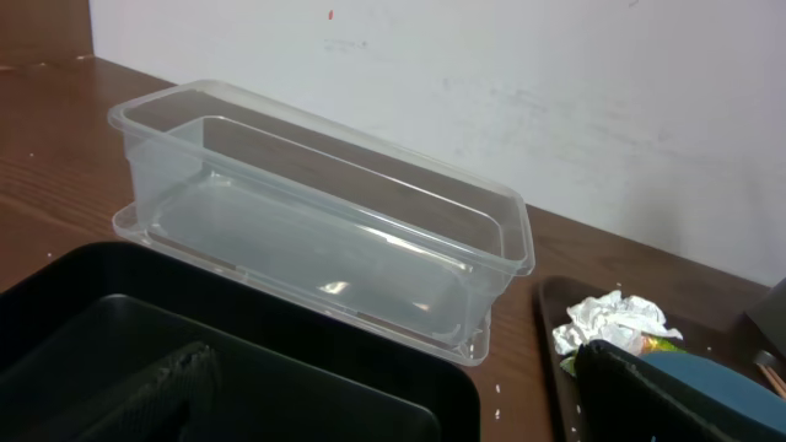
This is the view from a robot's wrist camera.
(1) how much sideways and how much vertical for the gripper to target the black tray seen at (326, 382)
Solution: 1.8 inches to the left / 5.7 inches down
